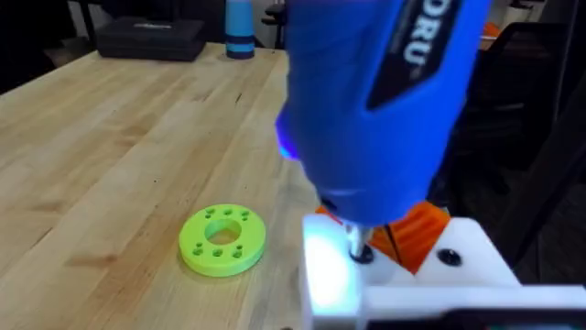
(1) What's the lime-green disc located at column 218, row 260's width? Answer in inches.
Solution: about 3.4 inches
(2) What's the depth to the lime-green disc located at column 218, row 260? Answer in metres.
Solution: about 0.316 metres
